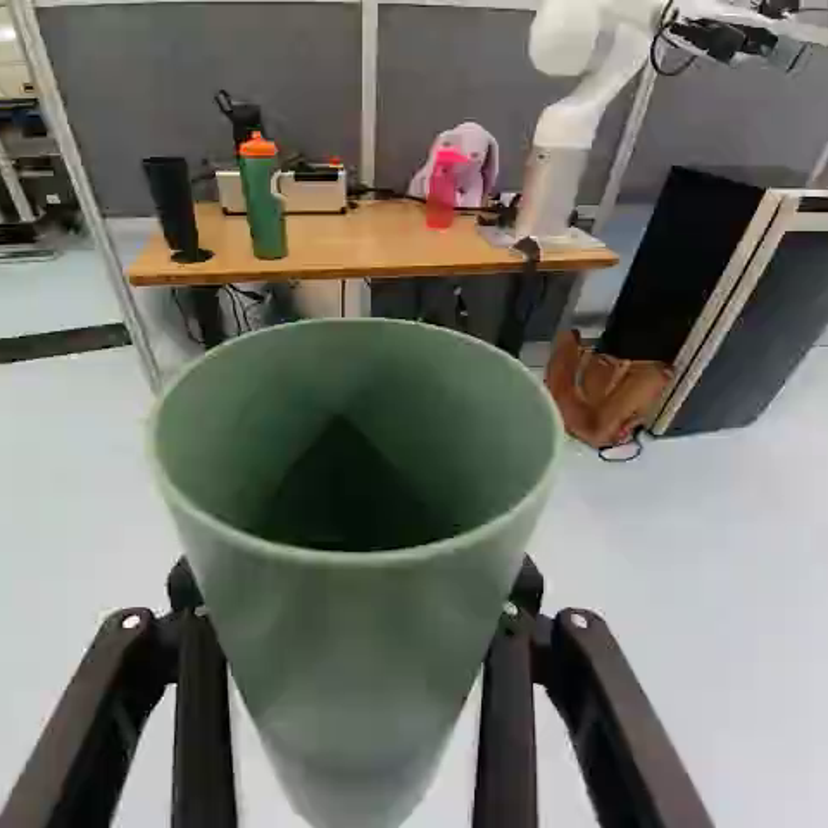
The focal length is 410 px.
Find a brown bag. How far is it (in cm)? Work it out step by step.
Location: (604, 392)
Edges: (545, 374), (653, 414)
Span in pixels = sqrt((653 - 545)**2 + (414 - 374)**2) = 115 px
Real span ~ 38.6 cm
Depth = focal length * real span / span in pixels = 410 * 38.6 / 115 = 137.6 cm
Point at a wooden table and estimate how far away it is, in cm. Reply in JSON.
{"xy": [397, 259], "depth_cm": 90.5}
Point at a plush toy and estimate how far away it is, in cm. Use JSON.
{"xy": [475, 152], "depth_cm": 108.8}
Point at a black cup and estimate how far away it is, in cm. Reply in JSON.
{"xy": [173, 207], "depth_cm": 86.8}
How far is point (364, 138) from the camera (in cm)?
126.8
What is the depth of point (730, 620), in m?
1.004
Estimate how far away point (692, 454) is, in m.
1.449
